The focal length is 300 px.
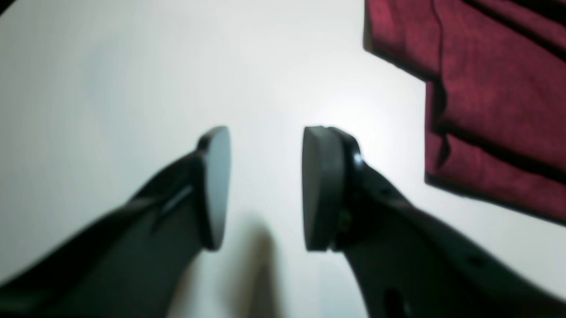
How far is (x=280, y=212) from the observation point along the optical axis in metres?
0.162

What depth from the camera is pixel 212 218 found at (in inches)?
3.72

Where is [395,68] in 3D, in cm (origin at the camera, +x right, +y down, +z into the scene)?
(7.4, -5.9, 19.8)

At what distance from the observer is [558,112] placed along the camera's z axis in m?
0.182

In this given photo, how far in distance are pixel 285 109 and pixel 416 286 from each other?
0.138 m

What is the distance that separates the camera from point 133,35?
0.211 meters

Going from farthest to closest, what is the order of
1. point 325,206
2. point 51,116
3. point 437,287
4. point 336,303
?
point 51,116 > point 336,303 > point 325,206 > point 437,287

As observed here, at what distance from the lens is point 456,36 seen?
0.200m

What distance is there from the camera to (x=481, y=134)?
0.173 meters

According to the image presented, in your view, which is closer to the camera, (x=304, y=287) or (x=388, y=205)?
(x=388, y=205)

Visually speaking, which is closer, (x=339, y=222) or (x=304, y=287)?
(x=339, y=222)

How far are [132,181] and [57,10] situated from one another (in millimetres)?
164

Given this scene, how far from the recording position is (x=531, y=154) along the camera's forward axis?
17.0 centimetres

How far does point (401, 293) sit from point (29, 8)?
31.1 centimetres

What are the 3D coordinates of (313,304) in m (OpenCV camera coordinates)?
(0.015, 0.071, 0.144)

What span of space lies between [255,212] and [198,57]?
0.116 meters

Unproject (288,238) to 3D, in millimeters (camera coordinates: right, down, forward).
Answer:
(3, 42, 157)

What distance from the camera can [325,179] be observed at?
88 millimetres

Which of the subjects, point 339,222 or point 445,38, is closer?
point 339,222

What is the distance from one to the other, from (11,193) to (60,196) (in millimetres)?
32

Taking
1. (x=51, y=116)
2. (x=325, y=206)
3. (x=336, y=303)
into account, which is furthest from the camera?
(x=51, y=116)

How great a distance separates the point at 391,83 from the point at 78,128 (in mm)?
203

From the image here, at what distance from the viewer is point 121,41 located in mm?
209
